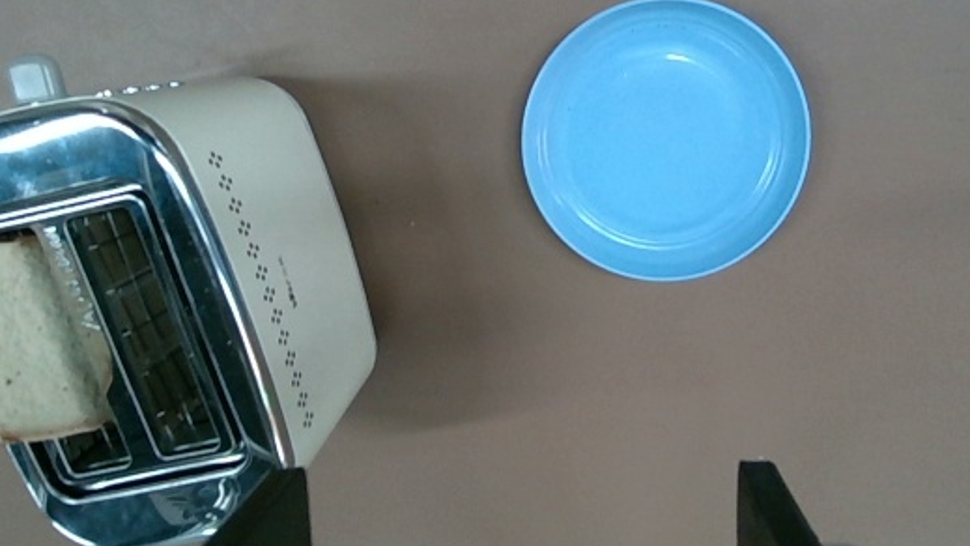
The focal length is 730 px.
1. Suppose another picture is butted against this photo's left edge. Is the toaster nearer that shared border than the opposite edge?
yes
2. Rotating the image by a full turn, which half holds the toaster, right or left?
left
